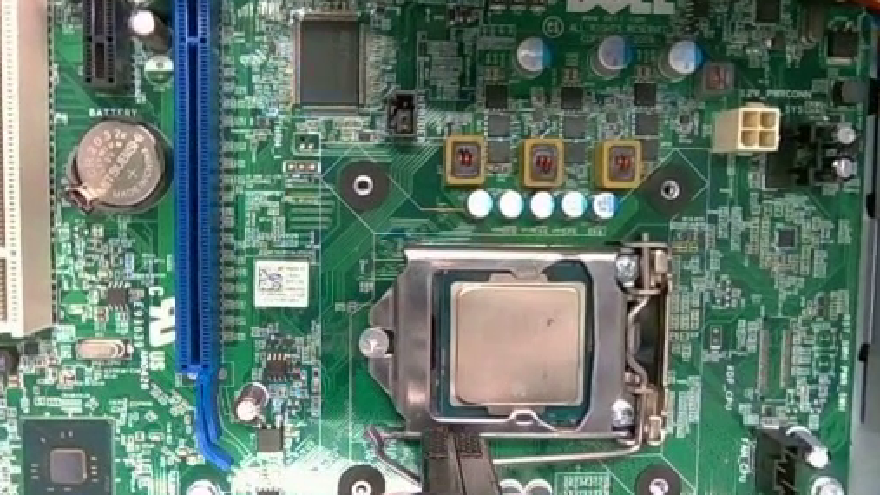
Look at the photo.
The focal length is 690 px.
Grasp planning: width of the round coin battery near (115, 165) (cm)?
approximately 2.2 cm

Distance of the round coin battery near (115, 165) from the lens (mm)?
approximately 157 mm

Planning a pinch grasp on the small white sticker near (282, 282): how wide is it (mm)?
approximately 13 mm

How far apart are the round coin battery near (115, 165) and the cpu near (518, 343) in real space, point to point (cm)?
approximately 10.2 cm

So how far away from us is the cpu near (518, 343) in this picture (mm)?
approximately 163 mm

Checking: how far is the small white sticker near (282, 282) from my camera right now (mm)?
approximately 166 mm

